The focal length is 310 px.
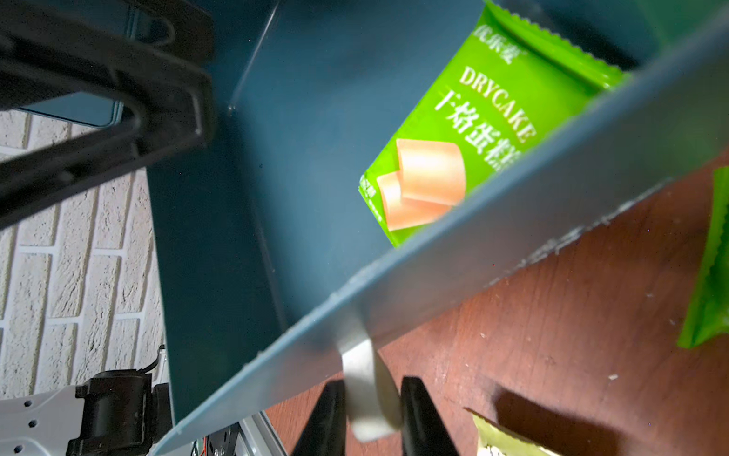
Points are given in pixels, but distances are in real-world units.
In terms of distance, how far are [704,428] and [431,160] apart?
0.117 metres

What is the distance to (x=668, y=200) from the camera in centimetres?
10.4

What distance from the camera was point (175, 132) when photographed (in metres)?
0.082

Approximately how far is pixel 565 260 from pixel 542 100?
0.071 meters

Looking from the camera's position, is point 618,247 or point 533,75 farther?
point 618,247

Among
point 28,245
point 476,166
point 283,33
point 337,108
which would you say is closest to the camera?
point 476,166

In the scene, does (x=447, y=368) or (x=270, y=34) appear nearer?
(x=447, y=368)

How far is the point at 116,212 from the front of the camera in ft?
2.034

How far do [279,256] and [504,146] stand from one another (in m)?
0.140

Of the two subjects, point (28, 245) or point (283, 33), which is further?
point (28, 245)

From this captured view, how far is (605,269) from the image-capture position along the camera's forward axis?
0.384ft

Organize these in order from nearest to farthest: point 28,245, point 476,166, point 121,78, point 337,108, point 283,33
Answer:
1. point 121,78
2. point 476,166
3. point 337,108
4. point 283,33
5. point 28,245

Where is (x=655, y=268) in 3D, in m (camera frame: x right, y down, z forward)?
(0.104, 0.013, 0.106)

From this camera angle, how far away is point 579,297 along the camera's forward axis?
123mm

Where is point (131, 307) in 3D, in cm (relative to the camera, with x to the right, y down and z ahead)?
(-46.8, 15.0, 66.3)

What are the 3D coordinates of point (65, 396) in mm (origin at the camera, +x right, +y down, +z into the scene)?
(-331, 174, 369)

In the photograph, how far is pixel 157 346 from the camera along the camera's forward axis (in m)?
0.704

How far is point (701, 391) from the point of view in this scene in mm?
95

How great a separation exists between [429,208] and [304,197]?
0.089 m

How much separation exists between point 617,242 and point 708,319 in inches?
1.35

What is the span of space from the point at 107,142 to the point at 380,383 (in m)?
0.090

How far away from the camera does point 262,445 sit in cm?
31.8

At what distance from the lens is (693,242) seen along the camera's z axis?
0.325ft
